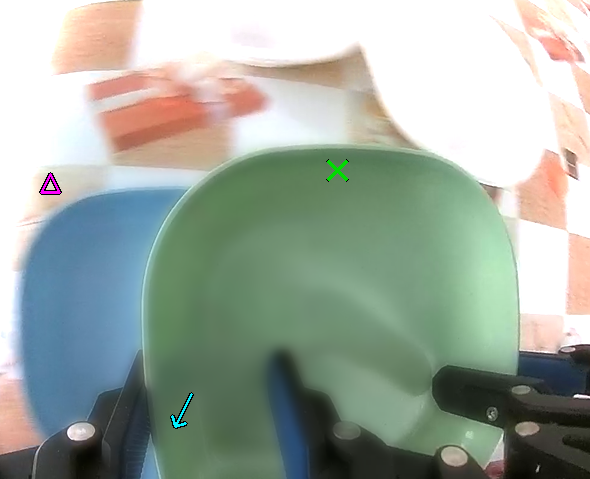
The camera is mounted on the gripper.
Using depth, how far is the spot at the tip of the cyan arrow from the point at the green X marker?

Around 4.0 inches.

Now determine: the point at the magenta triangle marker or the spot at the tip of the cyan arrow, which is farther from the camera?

the point at the magenta triangle marker

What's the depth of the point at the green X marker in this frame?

About 4.9 inches from the camera.

